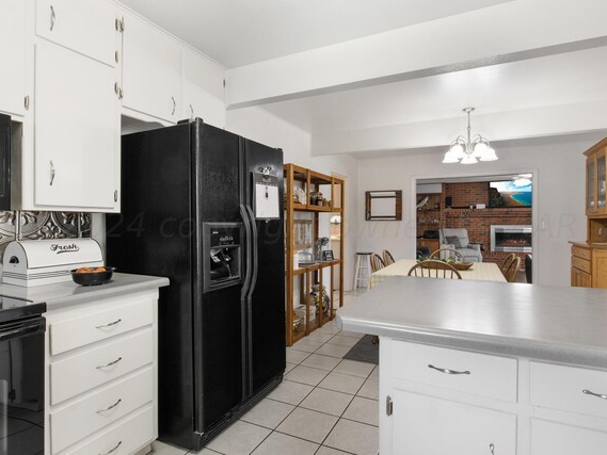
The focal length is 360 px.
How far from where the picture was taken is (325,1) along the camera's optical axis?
79.0 inches

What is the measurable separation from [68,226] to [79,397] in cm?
106

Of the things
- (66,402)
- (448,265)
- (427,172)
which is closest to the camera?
(66,402)

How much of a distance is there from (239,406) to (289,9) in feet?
7.88

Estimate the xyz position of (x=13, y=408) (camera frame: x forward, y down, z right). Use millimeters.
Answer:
(1304, 659, -1054)

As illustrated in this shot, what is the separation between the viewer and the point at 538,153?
5.69 metres

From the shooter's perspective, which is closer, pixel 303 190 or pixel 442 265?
pixel 442 265

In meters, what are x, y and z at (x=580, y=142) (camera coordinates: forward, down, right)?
(5.42, -1.29, 4.18)

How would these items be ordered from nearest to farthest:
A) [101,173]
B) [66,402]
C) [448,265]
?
[66,402] < [101,173] < [448,265]

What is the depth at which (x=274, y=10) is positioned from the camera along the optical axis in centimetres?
209

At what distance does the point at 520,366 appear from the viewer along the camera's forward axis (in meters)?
1.01

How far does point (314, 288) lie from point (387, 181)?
3.23m

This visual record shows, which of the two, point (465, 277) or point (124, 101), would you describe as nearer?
point (124, 101)

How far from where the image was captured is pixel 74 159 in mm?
1858

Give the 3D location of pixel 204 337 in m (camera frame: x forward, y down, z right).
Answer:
(1.95, 0.60, -0.54)

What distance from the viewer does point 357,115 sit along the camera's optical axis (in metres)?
4.20

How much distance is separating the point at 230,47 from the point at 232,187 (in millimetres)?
1098

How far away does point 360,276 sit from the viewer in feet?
22.5

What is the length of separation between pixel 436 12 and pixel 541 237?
4.83 metres

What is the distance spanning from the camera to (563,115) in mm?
3743

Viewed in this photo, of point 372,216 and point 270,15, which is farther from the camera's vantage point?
point 372,216

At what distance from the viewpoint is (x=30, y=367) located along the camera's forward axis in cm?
134

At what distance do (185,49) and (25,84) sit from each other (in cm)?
113
